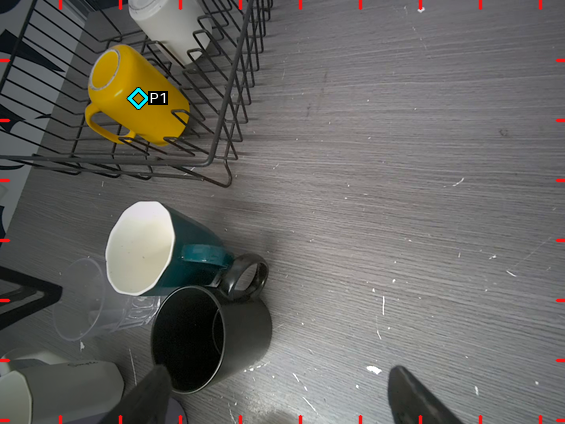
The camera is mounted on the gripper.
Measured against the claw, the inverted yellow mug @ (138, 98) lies left.
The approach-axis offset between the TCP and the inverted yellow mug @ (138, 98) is 0.279 meters.
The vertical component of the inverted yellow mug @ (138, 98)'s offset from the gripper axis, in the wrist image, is 0.073 meters up.
